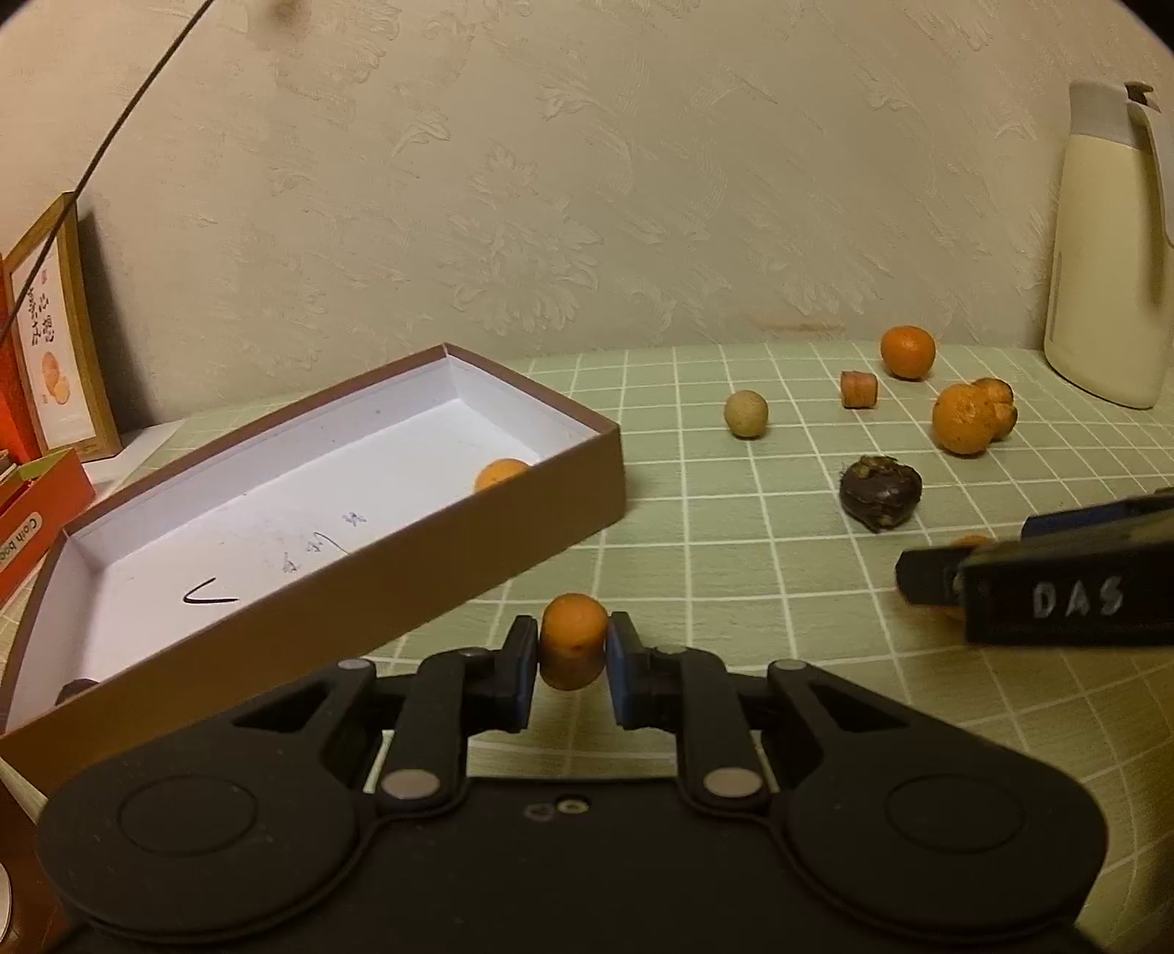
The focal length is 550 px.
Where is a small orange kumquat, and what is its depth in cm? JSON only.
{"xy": [574, 649], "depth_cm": 13.7}
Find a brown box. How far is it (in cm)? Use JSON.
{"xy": [308, 587], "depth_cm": 16.9}
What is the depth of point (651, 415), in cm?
32.4
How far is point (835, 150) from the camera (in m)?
0.321
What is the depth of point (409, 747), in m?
0.067
